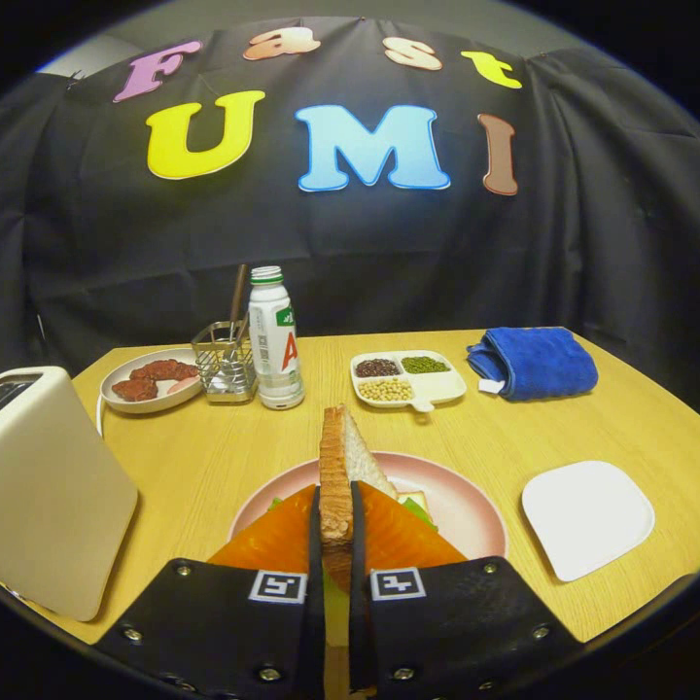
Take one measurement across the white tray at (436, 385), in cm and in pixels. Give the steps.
True span ~ 16.4 cm
Edge pixels: (352, 381), (463, 381)
Span in the image = 463 - 352 = 111 px
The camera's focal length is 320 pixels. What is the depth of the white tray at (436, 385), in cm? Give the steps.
Depth = focal length * true span / span in the image = 320 * 16.4 / 111 = 47.3 cm
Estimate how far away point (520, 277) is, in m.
0.75
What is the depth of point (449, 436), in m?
0.35
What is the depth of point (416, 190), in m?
0.63
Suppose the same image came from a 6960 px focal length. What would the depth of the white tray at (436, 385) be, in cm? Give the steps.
Depth = focal length * true span / span in the image = 6960 * 16.4 / 111 = 1028.3 cm
